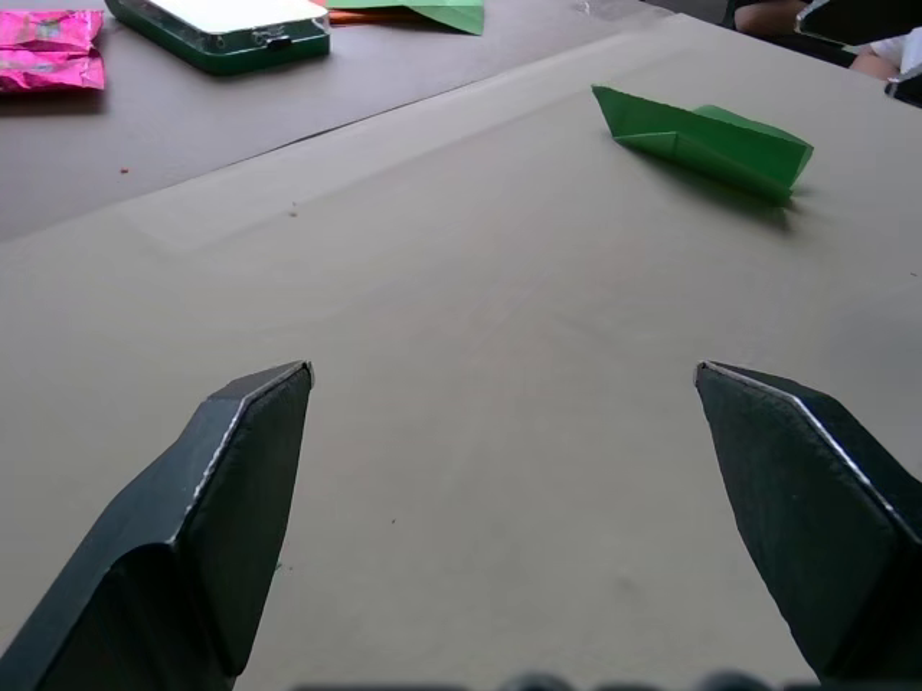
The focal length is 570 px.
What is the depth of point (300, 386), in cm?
9.4
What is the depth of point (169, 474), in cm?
6.4
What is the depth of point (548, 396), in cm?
21.4
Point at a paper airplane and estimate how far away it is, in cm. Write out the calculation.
Position in the image: (703, 138)
Opposite edges: (593, 96), (799, 175)
Apparent size = √((799 - 593)² + (175 - 96)²) = 221 px
Real size ≈ 13.6 cm
Distance from the camera = focal length × real size / apparent size = 570 × 13.6 / 221 = 35.1 cm
